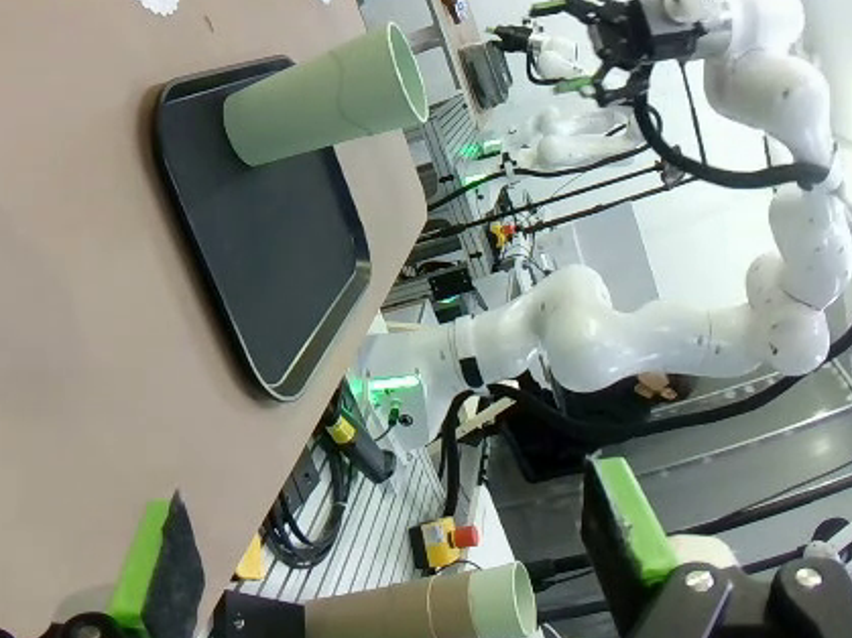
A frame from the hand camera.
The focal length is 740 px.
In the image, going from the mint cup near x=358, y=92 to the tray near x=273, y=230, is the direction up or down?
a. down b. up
a
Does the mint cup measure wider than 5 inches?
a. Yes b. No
b
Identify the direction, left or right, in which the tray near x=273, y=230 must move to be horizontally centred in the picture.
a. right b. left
a
